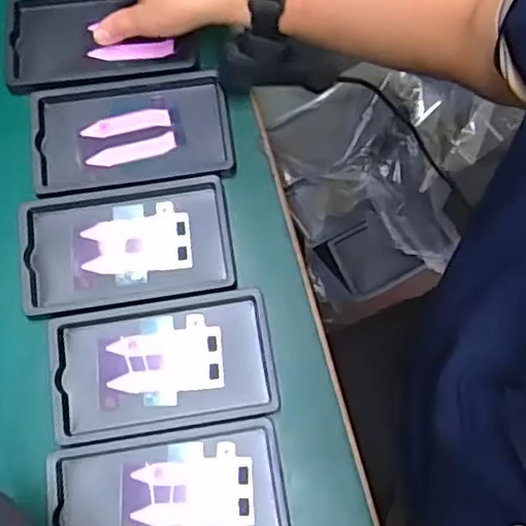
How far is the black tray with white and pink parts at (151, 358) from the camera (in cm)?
46.5
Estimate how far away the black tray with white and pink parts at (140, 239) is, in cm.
49.1
